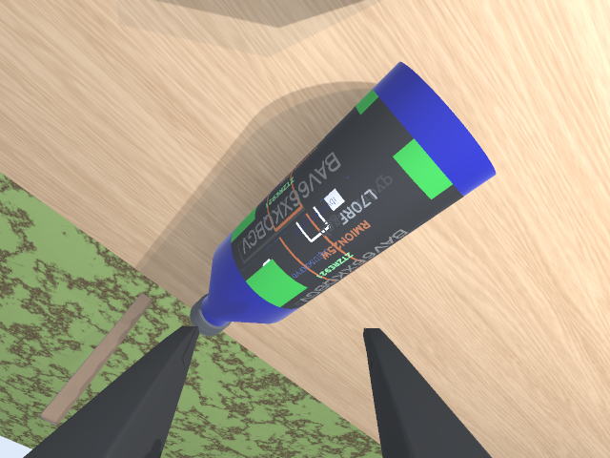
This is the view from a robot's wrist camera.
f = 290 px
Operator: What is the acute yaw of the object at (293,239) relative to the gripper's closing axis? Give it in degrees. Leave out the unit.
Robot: 47
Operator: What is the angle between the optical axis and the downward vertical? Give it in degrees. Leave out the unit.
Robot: 32
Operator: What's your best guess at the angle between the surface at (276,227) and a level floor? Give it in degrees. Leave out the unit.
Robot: 42
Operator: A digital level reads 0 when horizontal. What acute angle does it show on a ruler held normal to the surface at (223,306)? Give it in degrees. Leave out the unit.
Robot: 59
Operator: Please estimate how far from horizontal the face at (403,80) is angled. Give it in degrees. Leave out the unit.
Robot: 63
